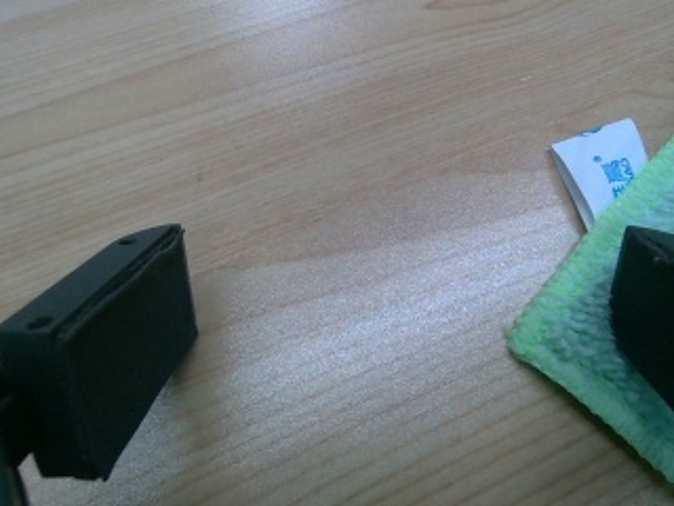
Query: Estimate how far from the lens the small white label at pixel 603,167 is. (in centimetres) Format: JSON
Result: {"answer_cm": 11.0}
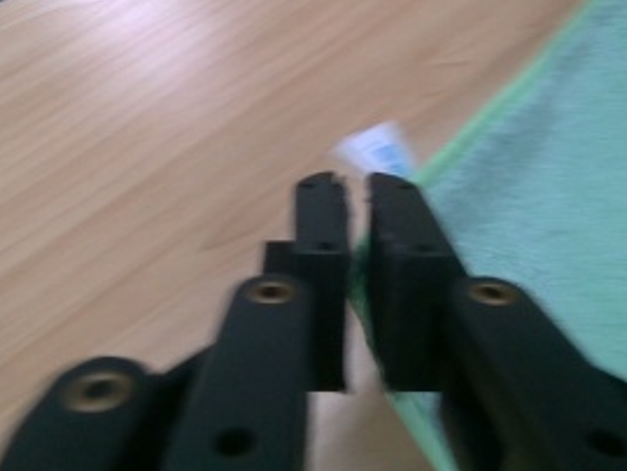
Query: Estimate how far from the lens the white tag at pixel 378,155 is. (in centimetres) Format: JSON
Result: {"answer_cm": 22.4}
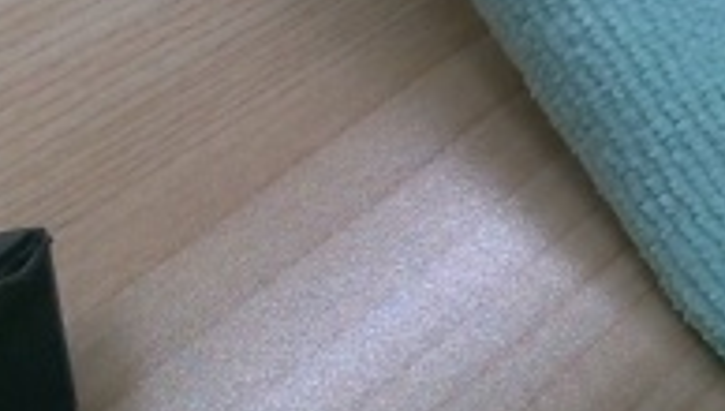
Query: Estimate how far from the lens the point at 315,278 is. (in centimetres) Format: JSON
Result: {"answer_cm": 10.3}
